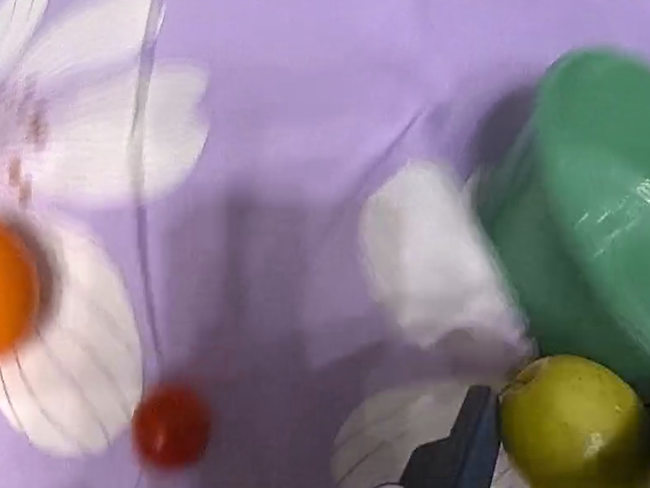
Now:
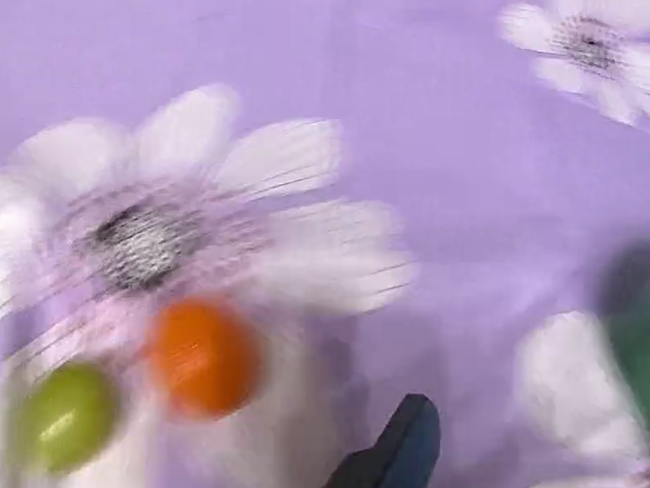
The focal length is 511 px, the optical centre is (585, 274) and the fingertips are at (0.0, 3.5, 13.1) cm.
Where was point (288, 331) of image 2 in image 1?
[82, 229]
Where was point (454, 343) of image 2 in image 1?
[274, 217]
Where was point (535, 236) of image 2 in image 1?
[390, 88]
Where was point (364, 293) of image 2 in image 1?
[158, 169]
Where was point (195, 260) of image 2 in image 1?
out of view
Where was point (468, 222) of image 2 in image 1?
[302, 74]
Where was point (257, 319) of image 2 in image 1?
[50, 223]
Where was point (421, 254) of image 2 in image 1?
[237, 117]
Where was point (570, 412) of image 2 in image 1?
[419, 291]
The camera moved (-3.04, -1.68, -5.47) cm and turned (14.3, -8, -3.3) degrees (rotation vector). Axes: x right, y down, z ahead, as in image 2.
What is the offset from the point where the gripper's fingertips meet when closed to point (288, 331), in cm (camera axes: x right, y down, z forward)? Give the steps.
Same point in image 1: (82, 229)
Lens distortion: too large to triangulate
Depth by eye ≈ 18.6 cm
Right of the camera ≈ -12.4 cm
Down from the camera ≈ 2.4 cm
Offset = (right, down, depth) - fingertips = (-12.4, 2.4, 18.6) - (0.0, 3.5, 13.1) = (-12.4, -1.1, 5.5) cm
Between the fingers? no
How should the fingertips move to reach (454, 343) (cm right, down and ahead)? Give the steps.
Same point in image 1: (274, 217)
Lens distortion: too large to triangulate
Depth by eye ≈ 23.0 cm
Right of the camera ≈ -6.1 cm
Down from the camera ≈ 3.2 cm
Offset = (right, down, depth) - fingertips = (-6.1, 3.2, 23.0) - (0.0, 3.5, 13.1) = (-6.1, -0.3, 9.9) cm
Between the fingers? no
